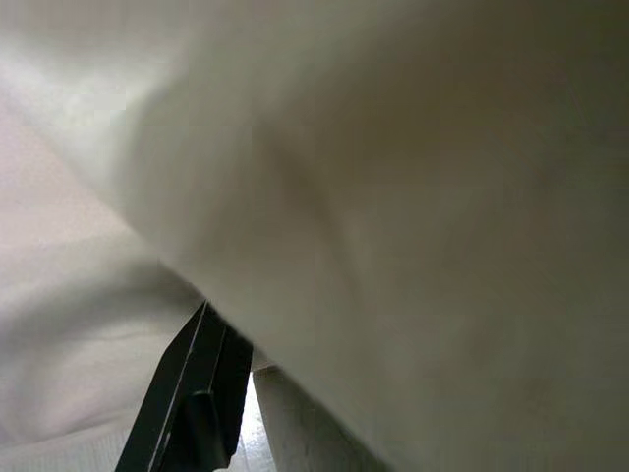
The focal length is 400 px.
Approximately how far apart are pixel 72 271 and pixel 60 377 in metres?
0.027

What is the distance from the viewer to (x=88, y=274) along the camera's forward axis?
89 millimetres

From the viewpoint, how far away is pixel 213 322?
87mm

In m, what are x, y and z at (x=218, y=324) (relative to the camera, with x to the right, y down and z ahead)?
(-0.022, 0.019, 0.087)

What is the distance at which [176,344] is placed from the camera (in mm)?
84

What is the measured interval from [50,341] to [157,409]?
3.5 cm

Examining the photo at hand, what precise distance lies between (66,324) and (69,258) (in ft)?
0.051

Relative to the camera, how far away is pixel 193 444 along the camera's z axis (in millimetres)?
74

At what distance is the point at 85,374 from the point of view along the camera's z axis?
96mm

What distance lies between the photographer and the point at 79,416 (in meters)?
0.098

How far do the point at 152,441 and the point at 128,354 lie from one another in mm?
36

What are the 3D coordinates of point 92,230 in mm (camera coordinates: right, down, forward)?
(-49, -1, 87)

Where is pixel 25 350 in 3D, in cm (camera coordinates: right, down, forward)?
(-6.5, 2.5, 8.8)

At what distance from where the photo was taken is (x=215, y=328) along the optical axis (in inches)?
3.40

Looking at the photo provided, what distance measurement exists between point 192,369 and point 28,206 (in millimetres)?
48

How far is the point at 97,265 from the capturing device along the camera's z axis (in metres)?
0.089

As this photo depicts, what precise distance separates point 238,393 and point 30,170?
63mm

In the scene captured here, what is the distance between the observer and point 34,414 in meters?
0.094
